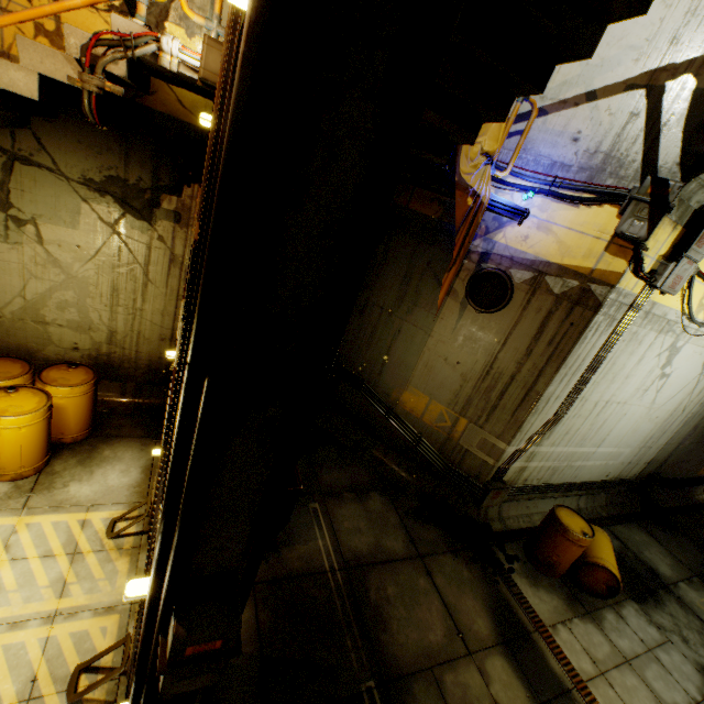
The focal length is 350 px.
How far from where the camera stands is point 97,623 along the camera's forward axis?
4.10 metres

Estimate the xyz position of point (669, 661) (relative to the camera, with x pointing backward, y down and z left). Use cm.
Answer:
(-621, 546, -560)

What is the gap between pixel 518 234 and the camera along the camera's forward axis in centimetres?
609

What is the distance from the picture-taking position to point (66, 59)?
3389mm

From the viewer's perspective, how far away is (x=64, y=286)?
5.99m

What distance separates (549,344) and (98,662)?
747 cm

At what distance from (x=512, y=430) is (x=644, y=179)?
14.7 feet

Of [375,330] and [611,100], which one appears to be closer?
[611,100]

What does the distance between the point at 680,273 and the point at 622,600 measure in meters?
6.43

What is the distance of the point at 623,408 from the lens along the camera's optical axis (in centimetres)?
762

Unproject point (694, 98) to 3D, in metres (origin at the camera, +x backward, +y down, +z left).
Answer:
(-4.71, -3.39, -4.58)

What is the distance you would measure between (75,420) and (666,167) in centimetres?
980

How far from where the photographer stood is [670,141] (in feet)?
16.1

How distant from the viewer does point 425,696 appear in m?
4.54

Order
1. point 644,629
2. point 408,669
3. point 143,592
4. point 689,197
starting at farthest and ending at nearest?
point 644,629 → point 689,197 → point 408,669 → point 143,592

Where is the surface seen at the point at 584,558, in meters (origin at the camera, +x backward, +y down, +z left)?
(-6.88, 4.03, -4.54)

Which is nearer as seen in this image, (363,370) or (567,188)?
(567,188)

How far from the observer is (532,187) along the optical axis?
19.0 ft

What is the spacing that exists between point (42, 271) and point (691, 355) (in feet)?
41.0

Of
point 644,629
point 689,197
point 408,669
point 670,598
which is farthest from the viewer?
point 670,598

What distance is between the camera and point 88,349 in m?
6.62

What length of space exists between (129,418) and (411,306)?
610cm
